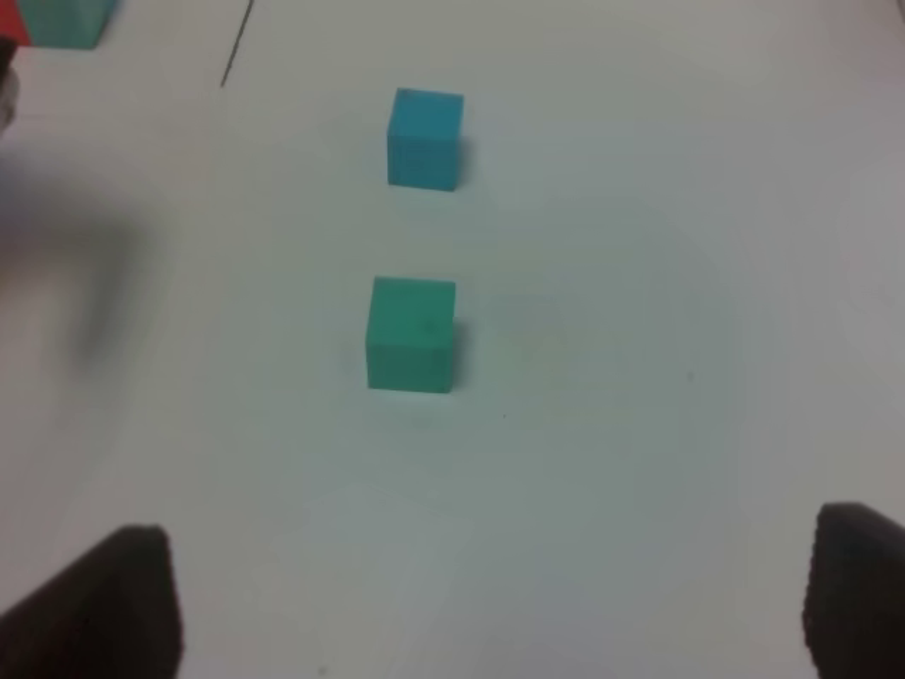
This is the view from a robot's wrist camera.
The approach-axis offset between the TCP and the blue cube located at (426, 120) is 40.0 cm.
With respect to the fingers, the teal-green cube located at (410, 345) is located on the left.
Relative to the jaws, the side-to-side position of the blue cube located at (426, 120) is 0.7 cm left.
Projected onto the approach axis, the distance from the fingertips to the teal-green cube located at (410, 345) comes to 26.5 cm.
